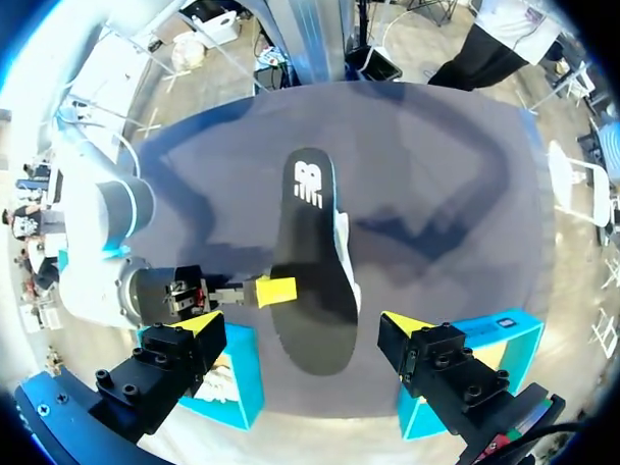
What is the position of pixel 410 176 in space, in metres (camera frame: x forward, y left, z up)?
(0.452, -0.234, 0.129)

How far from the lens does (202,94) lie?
54.90 inches

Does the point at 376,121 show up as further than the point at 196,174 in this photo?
No

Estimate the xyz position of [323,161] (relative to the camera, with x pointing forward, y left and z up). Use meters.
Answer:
(0.231, -0.016, 0.079)

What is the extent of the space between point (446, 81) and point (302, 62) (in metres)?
0.778

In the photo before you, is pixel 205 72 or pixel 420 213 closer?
pixel 420 213

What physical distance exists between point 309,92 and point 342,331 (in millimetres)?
556

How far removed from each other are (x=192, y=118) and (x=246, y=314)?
62.6 cm

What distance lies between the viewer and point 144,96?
157.8 cm

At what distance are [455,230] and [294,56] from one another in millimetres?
863

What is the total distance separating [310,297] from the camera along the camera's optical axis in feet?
0.676

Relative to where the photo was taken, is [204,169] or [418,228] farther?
[204,169]

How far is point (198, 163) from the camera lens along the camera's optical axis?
21.52 inches

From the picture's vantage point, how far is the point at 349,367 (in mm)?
479

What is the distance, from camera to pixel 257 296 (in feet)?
0.608

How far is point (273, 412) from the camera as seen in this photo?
520 millimetres

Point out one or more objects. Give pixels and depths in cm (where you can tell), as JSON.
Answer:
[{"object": "insole", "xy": [311, 270], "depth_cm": 20.8}, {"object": "shoe", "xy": [346, 264]}]

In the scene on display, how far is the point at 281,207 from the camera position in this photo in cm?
22.4
